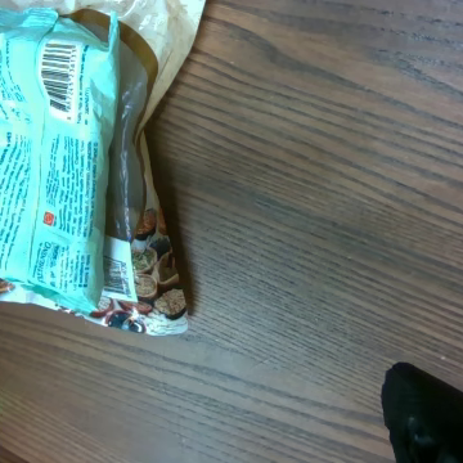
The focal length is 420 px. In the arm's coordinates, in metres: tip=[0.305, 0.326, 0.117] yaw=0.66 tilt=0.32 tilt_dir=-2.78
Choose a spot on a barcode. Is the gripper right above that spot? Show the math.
Barcode: pixel (61, 53)
Where the gripper would land: (261, 222)
Offset right in the picture ≈ -0.068 m
Offset up in the picture ≈ 0.076 m
Picture right, in the arm's axes = (cos(yaw), sin(yaw)) = (cos(0.66), sin(0.66)) = (0.790, 0.613)
Picture up, in the arm's axes = (-sin(yaw), cos(yaw)) = (-0.613, 0.790)
Move = offset right * picture right + offset up * picture up = -0.068 * (0.790, 0.613) + 0.076 * (-0.613, 0.790) = (-0.100, 0.018) m
New position = tip + move = (0.305, 0.326) + (-0.100, 0.018) = (0.205, 0.344) m
Length of the move = sqrt((-0.100)^2 + 0.018^2) = 0.102 m
Lined up (within 0.02 m)? 0.102 >= 0.02, so no
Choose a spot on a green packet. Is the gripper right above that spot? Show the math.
Green packet: pixel (37, 68)
Where the gripper would land: (261, 222)
Offset right in the picture ≈ -0.077 m
Offset up in the picture ≈ 0.070 m
Picture right, in the arm's axes = (cos(yaw), sin(yaw)) = (cos(0.66), sin(0.66)) = (0.790, 0.613)
Picture up, in the arm's axes = (-sin(yaw), cos(yaw)) = (-0.613, 0.790)
Move = offset right * picture right + offset up * picture up = -0.077 * (0.790, 0.613) + 0.070 * (-0.613, 0.790) = (-0.104, 0.008) m
New position = tip + move = (0.305, 0.326) + (-0.104, 0.008) = (0.201, 0.334) m
Length of the move = sqrt((-0.104)^2 + 0.008^2) = 0.104 m
Lined up (within 0.02 m)? 0.104 >= 0.02, so no
